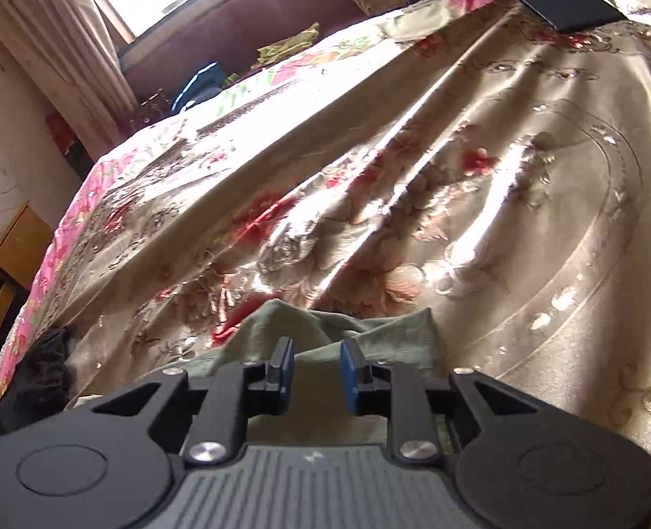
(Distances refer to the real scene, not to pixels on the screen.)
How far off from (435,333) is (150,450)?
0.632 feet

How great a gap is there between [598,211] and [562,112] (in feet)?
0.45

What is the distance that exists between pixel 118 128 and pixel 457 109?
7.098 feet

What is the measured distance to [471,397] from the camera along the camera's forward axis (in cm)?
7.2

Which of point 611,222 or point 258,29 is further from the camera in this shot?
point 258,29

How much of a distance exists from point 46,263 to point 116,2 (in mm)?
1930

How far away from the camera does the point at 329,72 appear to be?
0.61 meters

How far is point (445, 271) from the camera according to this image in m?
0.24

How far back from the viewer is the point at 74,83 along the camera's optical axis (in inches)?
63.03

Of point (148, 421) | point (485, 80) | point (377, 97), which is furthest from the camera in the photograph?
point (377, 97)

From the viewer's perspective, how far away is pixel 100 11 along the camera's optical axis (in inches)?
58.26

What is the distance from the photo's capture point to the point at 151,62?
1717 millimetres

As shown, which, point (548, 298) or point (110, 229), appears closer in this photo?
point (548, 298)

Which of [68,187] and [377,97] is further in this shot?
[68,187]

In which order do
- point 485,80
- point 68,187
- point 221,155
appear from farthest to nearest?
point 68,187, point 221,155, point 485,80

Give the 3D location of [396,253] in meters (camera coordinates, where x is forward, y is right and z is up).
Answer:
(0.279, 0.056, 0.008)

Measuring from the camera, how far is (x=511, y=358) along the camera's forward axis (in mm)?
189

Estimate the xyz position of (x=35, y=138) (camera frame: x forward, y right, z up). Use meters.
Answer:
(1.690, -1.926, 0.837)

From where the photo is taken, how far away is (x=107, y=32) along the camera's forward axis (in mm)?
1546

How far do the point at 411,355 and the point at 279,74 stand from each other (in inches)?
31.15

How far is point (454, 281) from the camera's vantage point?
0.23 meters

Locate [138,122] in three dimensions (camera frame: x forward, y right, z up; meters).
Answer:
(1.634, -1.001, 0.766)

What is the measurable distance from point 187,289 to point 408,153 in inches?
11.05
